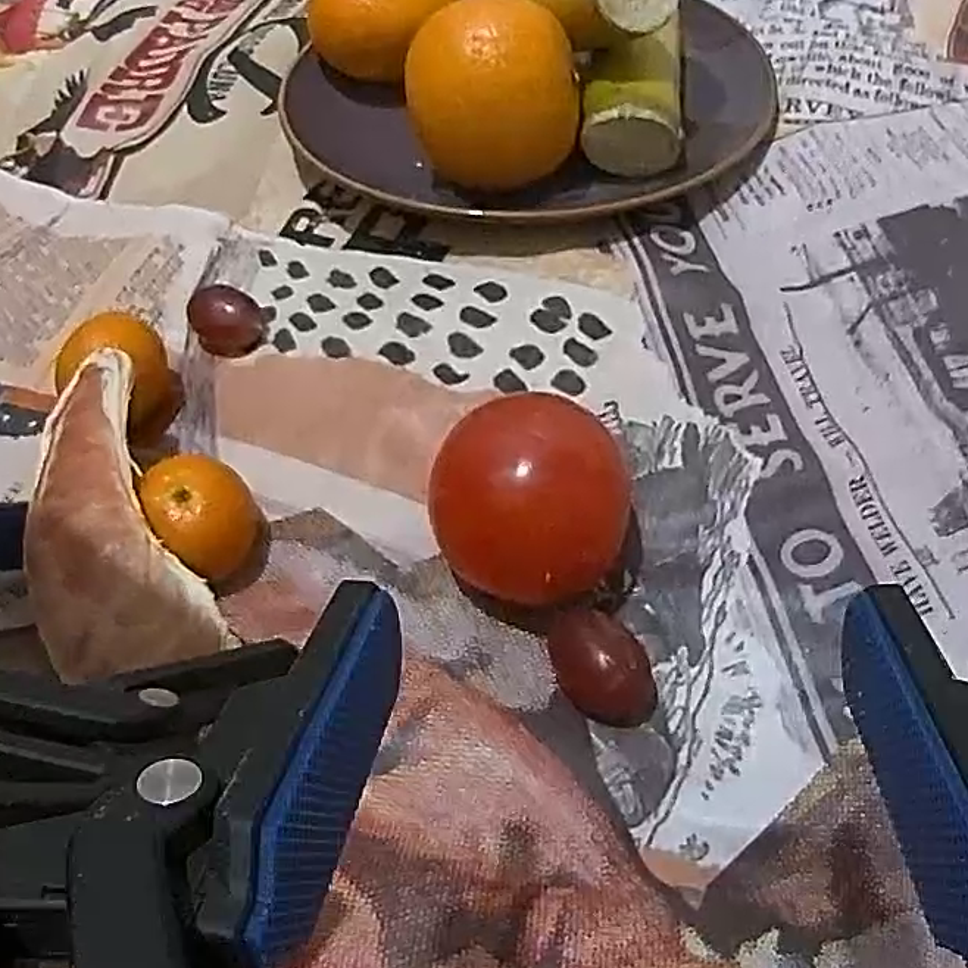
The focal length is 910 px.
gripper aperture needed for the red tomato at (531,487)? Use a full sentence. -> Side to side, the width of the red tomato at (531,487) is about 4.7 centimetres.
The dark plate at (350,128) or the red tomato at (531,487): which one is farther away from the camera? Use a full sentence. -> For the dark plate at (350,128) versus the red tomato at (531,487), the deeper object is the dark plate.
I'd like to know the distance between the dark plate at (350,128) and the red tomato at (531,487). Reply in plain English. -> Straight-line distance, the dark plate at (350,128) to the red tomato at (531,487): 19.8 centimetres.
